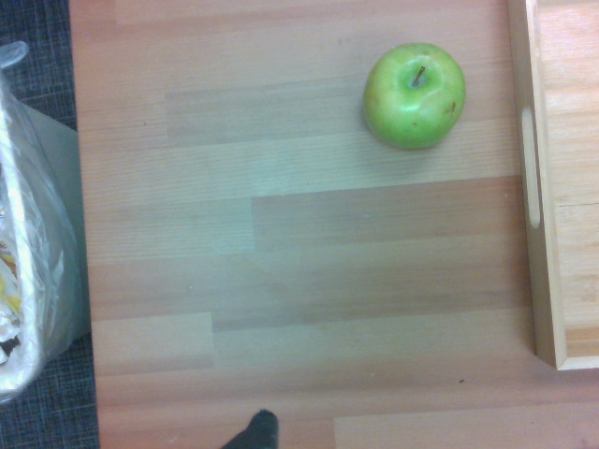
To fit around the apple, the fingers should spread 6.7 cm.
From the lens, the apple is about 38.4 cm away.
